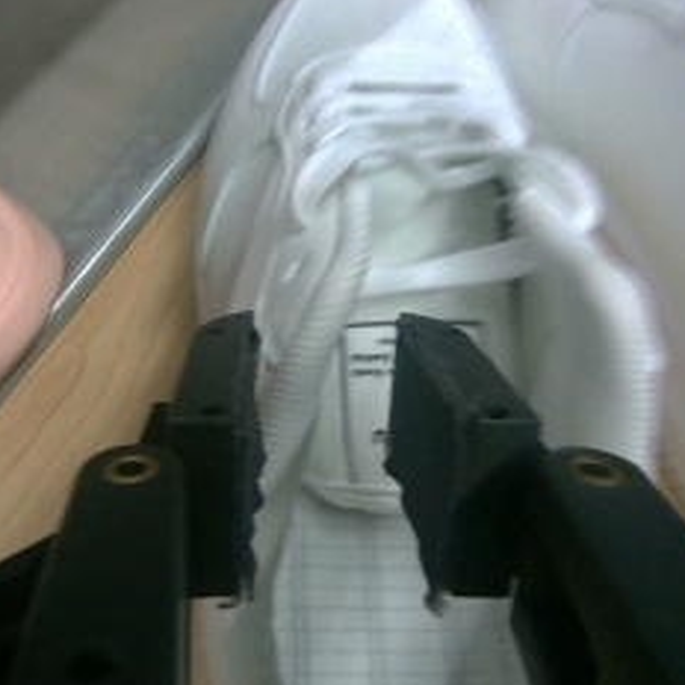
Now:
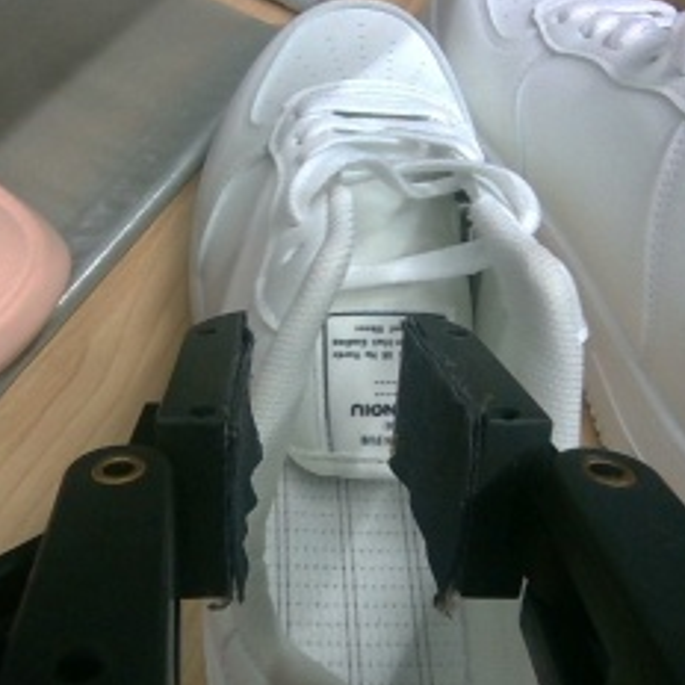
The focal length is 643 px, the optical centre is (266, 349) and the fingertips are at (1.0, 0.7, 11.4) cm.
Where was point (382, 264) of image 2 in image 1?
[407, 266]
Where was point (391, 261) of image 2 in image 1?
[417, 263]
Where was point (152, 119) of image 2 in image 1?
[153, 95]
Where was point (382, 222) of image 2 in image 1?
[406, 217]
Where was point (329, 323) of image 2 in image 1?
[347, 335]
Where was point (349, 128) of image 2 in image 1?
[367, 105]
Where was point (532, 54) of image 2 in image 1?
[581, 5]
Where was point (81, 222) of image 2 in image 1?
[76, 216]
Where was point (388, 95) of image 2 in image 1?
[413, 61]
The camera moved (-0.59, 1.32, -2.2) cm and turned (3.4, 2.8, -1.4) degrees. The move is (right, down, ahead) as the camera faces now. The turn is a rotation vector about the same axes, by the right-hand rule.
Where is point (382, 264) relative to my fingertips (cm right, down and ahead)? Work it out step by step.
In image 1: (407, 266)
Lens distortion: small
Corrected for the turn = (407, 266) rotated by (-3.4, -2.8, 1.4) degrees = (375, 308)
Disparity in y = 308 - 264 = 44 px
Pixels from centre = 308 - 349 = -41 px
Depth = (focal length * move down - pixels from centre * move ahead) / disparity = (643 * 1.32 - (-41) * (-2.2)) / 44 = (848.76 - 90.2) / 44 = 758.56 / 44 = 17.2 cm
Right of the camera = (x - centre x) * depth / focal length = (382 - 266) * 17.2 / 643 = 3.1 cm
Down from the camera = (y - centre y) * depth / focal length = (264 - 349) * 17.2 / 643 = -2.3 cm
From the fingertips = (right, down, depth) - fingertips = (3.1, -2.3, 17.2) - (1.0, 0.7, 11.4) = (2.1, -3.0, 5.8) cm
If I closed now, would that point be between the fingertips? no
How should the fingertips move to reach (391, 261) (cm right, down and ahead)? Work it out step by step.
In image 1: (417, 263)
Lens distortion: small
Corrected for the turn = (417, 263) rotated by (-3.4, -2.8, 1.4) degrees = (385, 306)
Disparity in y = 306 - 261 = 45 px
Pixels from centre = 306 - 349 = -43 px
Depth = (focal length * move down - pixels from centre * move ahead) / disparity = (643 * 1.32 - (-43) * (-2.2)) / 45 = (848.76 - 94.6) / 45 = 754.16 / 45 = 16.8 cm
Right of the camera = (x - centre x) * depth / focal length = (391 - 266) * 16.8 / 643 = 3.3 cm
Down from the camera = (y - centre y) * depth / focal length = (261 - 349) * 16.8 / 643 = -2.3 cm
From the fingertips = (right, down, depth) - fingertips = (3.3, -2.3, 16.8) - (1.0, 0.7, 11.4) = (2.3, -3.0, 5.4) cm
If I closed now, would that point be between the fingertips? no
